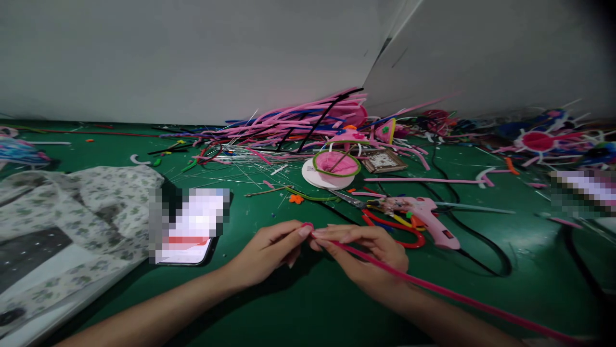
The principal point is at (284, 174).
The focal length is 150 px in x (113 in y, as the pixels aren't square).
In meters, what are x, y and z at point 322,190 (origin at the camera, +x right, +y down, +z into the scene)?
(0.081, 0.046, 0.319)

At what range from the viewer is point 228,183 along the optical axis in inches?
12.80

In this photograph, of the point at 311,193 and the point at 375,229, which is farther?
the point at 311,193

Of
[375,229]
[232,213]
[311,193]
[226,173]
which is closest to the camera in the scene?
[375,229]

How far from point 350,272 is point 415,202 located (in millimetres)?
206

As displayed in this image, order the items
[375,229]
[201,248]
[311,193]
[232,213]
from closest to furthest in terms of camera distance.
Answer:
[375,229], [201,248], [232,213], [311,193]

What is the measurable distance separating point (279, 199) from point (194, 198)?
0.180m

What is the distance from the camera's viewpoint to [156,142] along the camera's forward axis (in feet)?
1.394

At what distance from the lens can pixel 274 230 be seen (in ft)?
0.617

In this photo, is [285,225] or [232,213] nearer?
[285,225]

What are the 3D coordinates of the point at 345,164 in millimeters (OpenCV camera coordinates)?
(136, -30, 334)

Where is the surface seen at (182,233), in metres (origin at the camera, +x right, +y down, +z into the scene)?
(-0.201, 0.154, 0.294)

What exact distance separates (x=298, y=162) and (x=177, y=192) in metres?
0.271

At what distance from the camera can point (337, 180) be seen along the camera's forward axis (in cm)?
33.6

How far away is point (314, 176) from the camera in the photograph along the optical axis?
0.338 meters

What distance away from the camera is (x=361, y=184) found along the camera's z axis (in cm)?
34.0

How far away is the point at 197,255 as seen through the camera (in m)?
0.221

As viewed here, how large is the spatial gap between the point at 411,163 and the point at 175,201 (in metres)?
0.574

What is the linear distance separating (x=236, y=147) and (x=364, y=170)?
34.4 centimetres

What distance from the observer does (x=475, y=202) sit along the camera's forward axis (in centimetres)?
32.5

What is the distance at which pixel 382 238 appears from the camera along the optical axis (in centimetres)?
14.8

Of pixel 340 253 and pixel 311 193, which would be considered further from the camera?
pixel 311 193

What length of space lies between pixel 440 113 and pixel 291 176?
64.5cm
